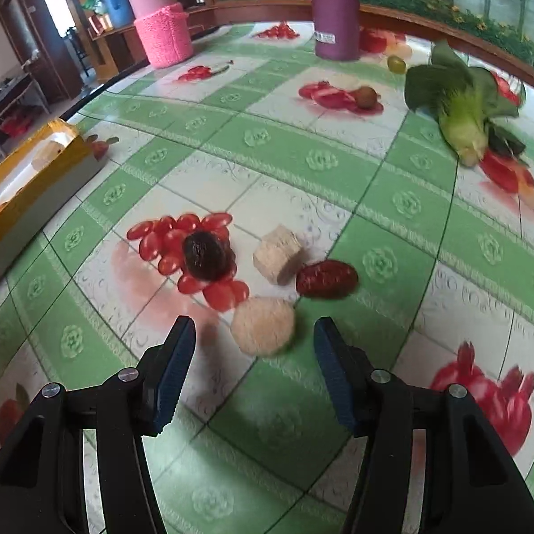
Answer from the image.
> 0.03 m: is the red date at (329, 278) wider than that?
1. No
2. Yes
1
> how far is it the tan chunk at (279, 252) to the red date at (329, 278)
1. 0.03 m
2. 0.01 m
1
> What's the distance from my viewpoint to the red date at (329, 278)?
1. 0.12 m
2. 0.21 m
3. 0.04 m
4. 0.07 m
1
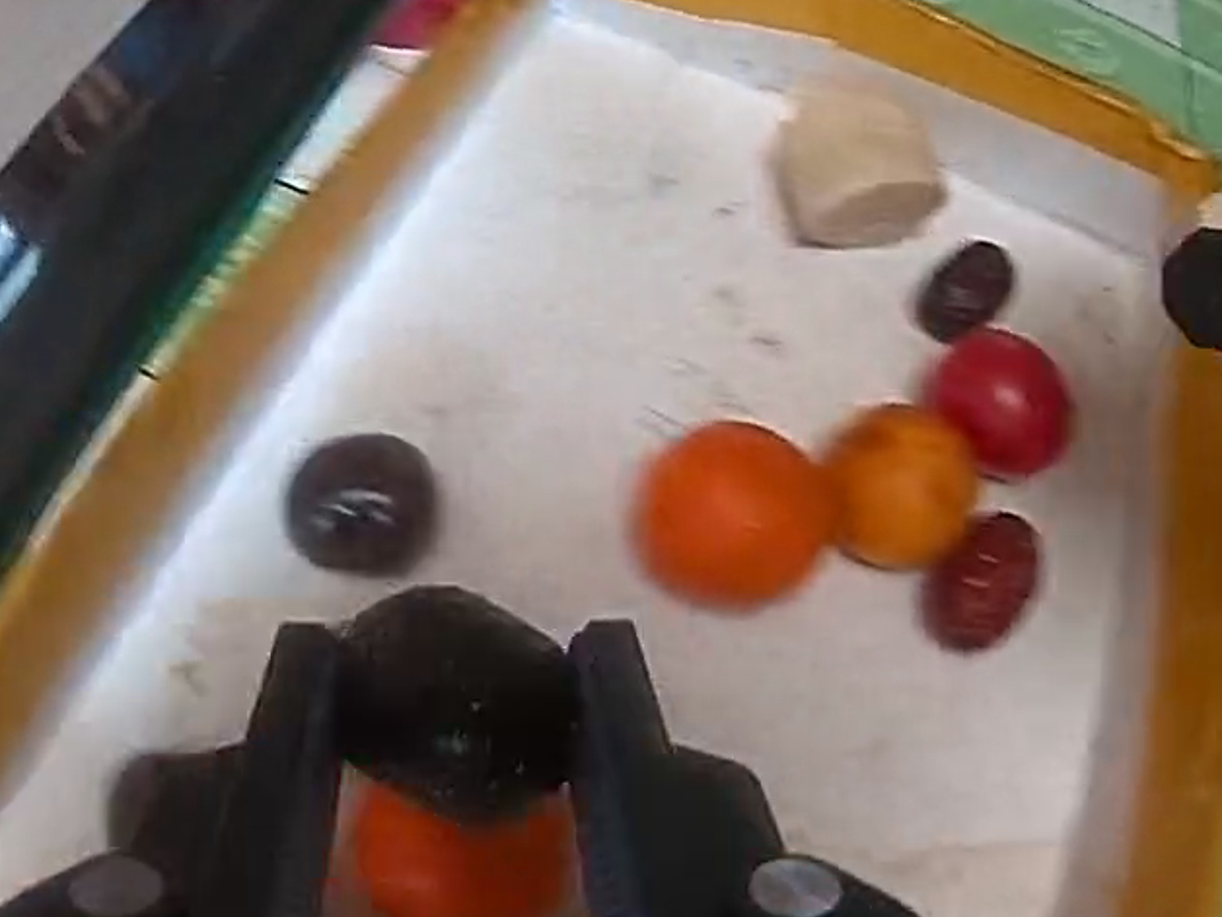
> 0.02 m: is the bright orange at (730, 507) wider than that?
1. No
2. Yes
2
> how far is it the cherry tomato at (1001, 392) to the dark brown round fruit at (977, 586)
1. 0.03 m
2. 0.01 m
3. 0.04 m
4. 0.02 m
3
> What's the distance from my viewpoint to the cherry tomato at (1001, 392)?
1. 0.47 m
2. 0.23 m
2
